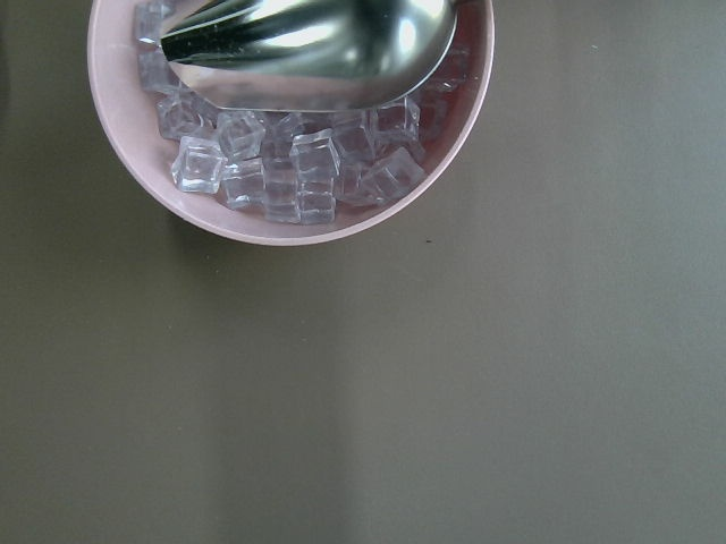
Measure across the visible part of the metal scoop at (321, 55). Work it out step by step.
Physical span ≈ 14.5 cm
Endpoints: (166, 55), (444, 55)
Span in pixels = 444 − 166 = 278 px
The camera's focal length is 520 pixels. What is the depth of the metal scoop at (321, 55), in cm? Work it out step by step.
Distance from the camera = focal length × physical span / span in pixels = 520 × 14.5 / 278 = 27.1 cm
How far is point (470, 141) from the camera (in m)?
0.347
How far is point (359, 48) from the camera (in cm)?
24.9
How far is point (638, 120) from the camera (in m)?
0.340
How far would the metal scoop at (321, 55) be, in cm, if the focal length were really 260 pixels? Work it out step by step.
Distance from the camera = focal length × physical span / span in pixels = 260 × 14.5 / 278 = 13.6 cm
